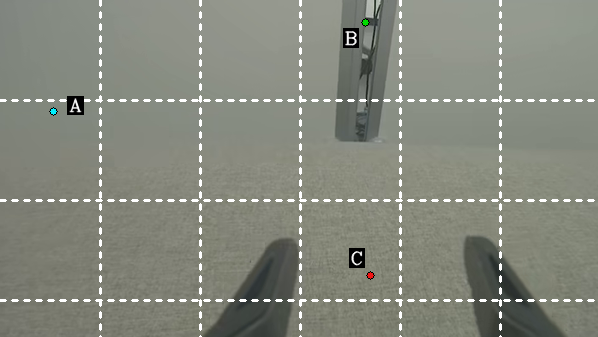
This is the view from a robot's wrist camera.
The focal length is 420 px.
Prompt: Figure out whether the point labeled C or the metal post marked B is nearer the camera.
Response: point labeled C

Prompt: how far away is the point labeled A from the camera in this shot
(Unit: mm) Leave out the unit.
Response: 664

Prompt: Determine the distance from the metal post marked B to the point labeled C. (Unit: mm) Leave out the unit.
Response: 475

